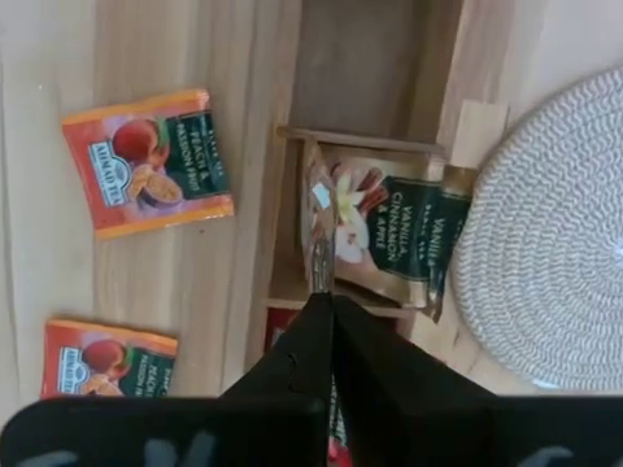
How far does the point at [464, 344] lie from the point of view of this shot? It's 26.6 centimetres away.
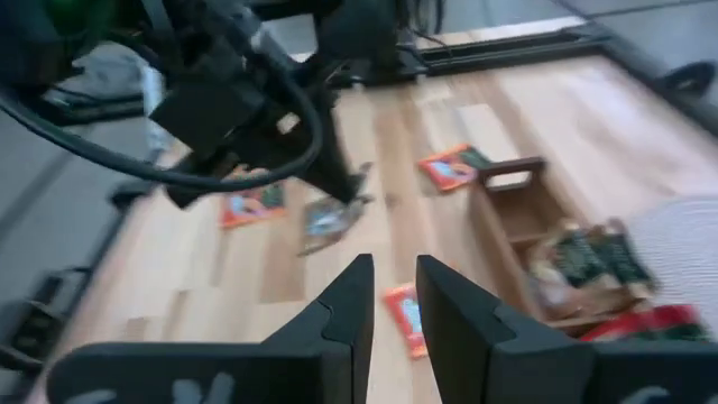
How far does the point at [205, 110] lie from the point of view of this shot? It's 17.4 centimetres away.
